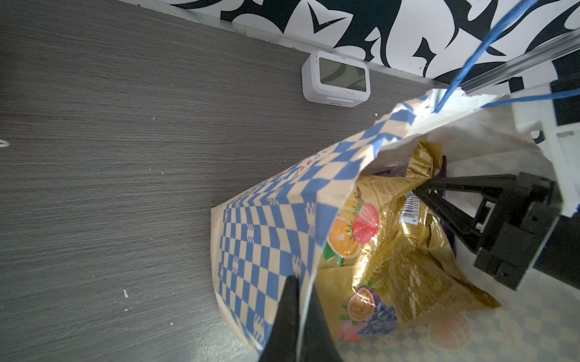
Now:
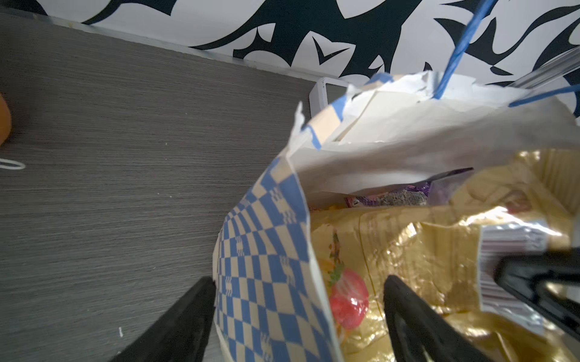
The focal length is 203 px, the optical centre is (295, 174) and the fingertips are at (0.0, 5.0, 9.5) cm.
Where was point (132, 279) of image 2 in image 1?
[131, 249]
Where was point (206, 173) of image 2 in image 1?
[197, 149]
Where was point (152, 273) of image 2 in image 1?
[150, 244]
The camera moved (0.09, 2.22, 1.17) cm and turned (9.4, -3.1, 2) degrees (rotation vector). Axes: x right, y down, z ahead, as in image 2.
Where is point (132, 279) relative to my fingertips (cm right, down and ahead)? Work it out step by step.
Match in image 1: (131, 249)
Lens distortion: small, but non-square pixels can throw off triangulation
Estimated depth: about 23.6 cm
Right of the camera: about -19.1 cm
Down from the camera: about 11.6 cm
From the fingertips = (right, down, depth) - fingertips = (-19.1, 11.6, 23.6) - (0.0, 5.0, 9.5) = (-19.1, 6.6, 14.1) cm
Between the fingers? no
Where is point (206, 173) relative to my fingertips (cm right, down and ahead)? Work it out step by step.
Match in image 1: (197, 149)
Lens distortion: small, but non-square pixels can throw off triangulation
Estimated depth: about 30.1 cm
Right of the camera = (x - centre x) * depth / focal length = (206 - 295) * 30.1 / 203 = -13.2 cm
Down from the camera = (y - centre y) * depth / focal length = (173 - 174) * 30.1 / 203 = -0.1 cm
From the fingertips = (right, down, depth) - fingertips = (-13.2, -0.1, 30.1) - (0.0, 5.0, 9.5) = (-13.2, -5.1, 20.6) cm
Between the fingers? no
